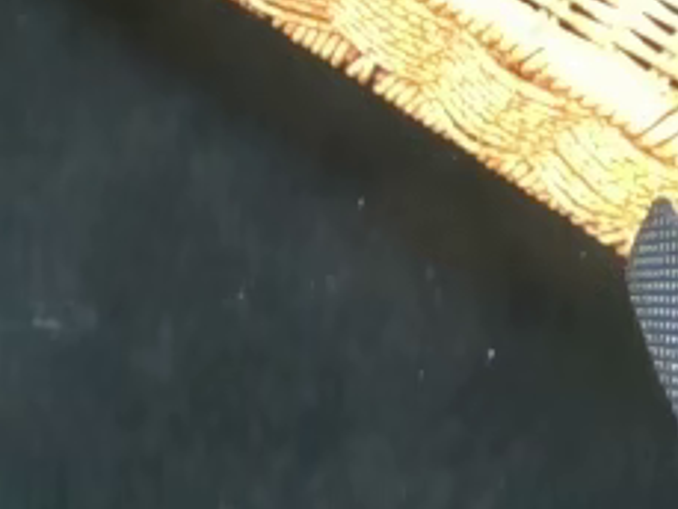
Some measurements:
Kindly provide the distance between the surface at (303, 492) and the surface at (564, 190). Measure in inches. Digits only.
3.5
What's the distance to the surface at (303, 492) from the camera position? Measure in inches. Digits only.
8.7
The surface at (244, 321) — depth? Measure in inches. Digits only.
8.9
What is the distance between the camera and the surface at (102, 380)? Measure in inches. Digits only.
8.8
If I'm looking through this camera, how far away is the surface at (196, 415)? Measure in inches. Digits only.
8.8
